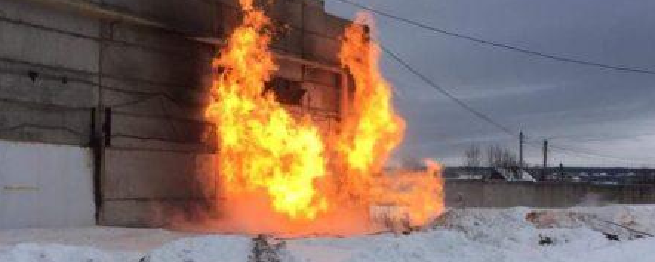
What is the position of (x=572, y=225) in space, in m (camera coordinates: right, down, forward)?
(6.19, 2.39, 21.55)

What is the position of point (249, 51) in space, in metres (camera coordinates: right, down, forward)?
(-2.26, -2.33, 24.70)

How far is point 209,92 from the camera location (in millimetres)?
23918

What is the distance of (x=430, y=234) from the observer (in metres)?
16.9

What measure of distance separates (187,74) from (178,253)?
32.5 feet

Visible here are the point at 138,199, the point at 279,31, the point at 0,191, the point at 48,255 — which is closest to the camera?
the point at 48,255

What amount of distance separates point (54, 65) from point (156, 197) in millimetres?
4457

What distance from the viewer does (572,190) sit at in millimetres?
47153

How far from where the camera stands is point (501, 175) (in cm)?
6137

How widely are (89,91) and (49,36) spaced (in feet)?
5.47

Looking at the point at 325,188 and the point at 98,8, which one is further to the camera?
the point at 325,188

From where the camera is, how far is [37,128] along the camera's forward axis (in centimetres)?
1908

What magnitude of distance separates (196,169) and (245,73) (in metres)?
3.16

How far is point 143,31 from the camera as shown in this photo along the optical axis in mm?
21790

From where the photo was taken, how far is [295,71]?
89.6 ft

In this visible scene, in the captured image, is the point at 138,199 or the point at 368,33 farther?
the point at 368,33

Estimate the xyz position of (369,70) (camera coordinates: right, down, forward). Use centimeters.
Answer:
(148, -214, 2985)

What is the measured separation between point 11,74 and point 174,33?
17.2ft

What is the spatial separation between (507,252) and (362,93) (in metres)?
13.0

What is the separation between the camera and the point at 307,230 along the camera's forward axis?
2470 cm

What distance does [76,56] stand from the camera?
20.0m

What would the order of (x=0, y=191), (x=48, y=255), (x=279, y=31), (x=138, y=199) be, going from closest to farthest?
1. (x=48, y=255)
2. (x=0, y=191)
3. (x=138, y=199)
4. (x=279, y=31)

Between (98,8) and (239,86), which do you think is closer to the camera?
(98,8)
